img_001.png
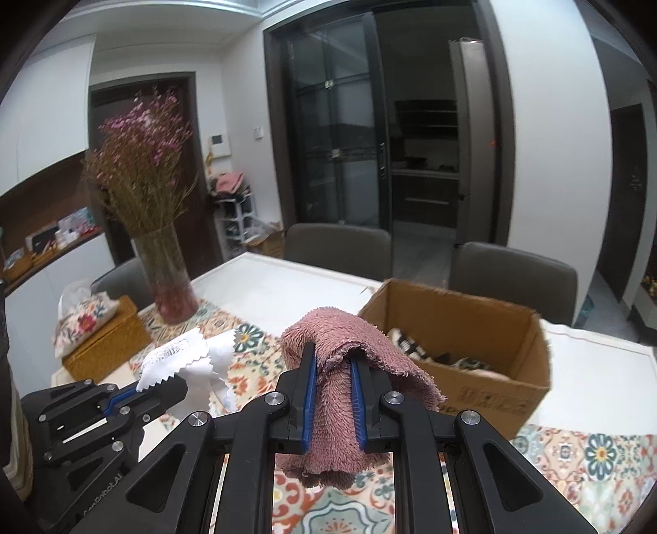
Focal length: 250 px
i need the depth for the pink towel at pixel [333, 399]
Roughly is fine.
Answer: 10 centimeters
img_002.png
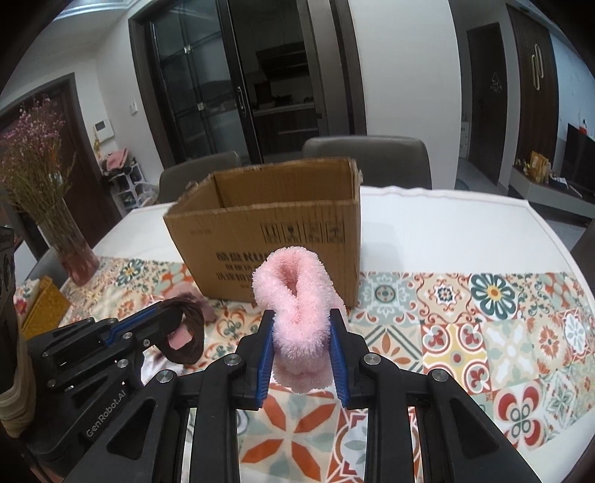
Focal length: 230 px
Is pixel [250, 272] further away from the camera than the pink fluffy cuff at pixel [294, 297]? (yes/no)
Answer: yes
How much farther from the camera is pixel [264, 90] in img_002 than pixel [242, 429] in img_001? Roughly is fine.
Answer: 278 centimeters
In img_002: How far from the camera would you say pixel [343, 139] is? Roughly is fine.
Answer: 58 centimeters
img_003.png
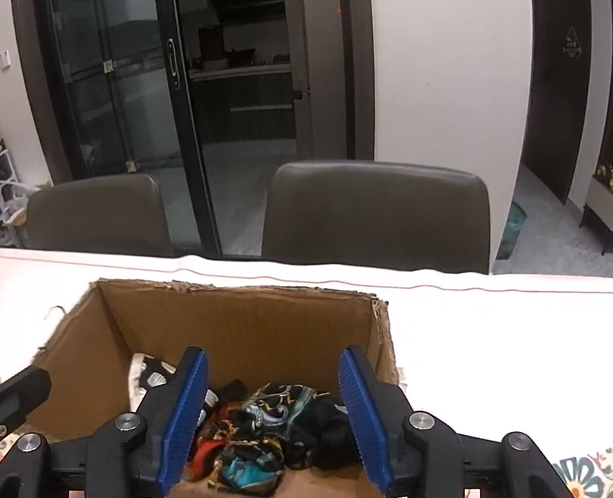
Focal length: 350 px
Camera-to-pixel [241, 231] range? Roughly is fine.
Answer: 203 centimeters
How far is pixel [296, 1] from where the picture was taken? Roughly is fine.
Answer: 114 centimeters
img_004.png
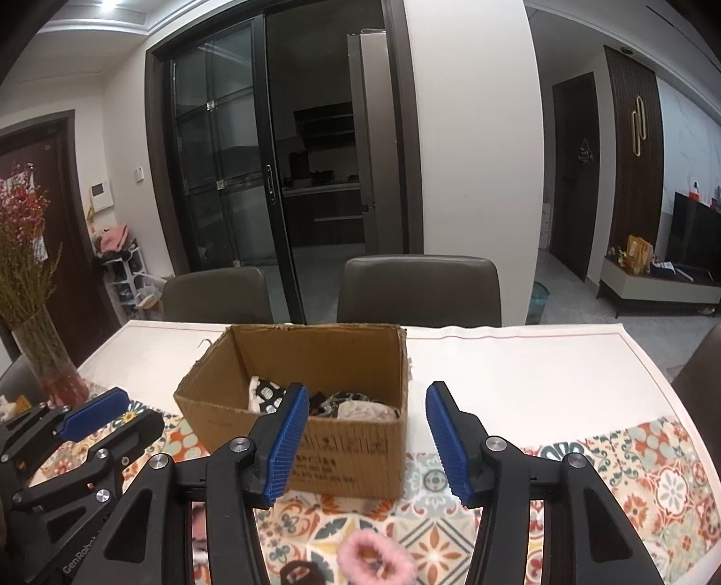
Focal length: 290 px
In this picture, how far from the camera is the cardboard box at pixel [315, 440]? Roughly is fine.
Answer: 22 centimeters
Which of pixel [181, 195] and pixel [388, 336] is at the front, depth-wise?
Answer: pixel [388, 336]
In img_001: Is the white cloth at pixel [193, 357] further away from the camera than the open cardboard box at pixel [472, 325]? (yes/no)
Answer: no
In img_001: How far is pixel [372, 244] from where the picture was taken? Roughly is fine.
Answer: 71 centimeters
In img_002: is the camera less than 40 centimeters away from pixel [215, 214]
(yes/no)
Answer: yes
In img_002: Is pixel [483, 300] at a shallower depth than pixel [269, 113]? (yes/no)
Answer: yes
